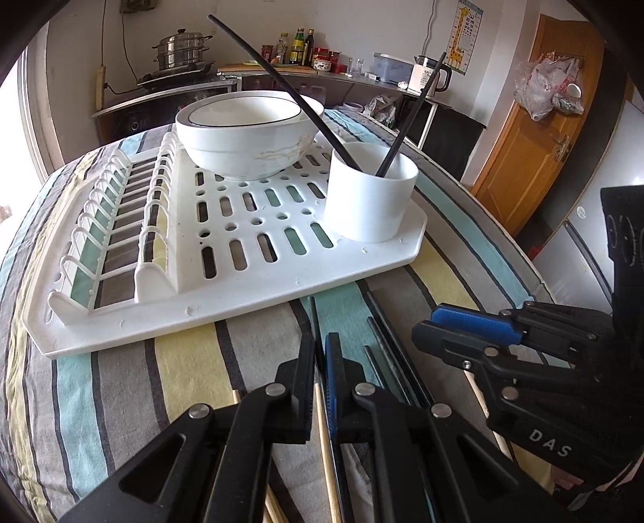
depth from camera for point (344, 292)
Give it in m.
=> Approximately 0.176m.
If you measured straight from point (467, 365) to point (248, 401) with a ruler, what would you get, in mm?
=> About 98mm, straight-line.
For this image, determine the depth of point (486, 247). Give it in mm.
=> Approximately 246mm.
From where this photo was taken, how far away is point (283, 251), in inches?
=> It's roughly 7.1in from the lens.
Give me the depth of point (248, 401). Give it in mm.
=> Looks like 72mm.
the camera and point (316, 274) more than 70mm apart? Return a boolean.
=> true
